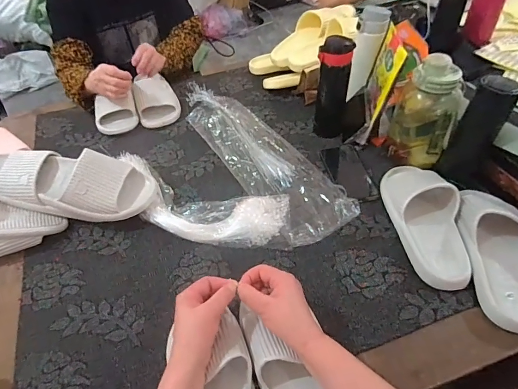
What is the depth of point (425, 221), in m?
0.608
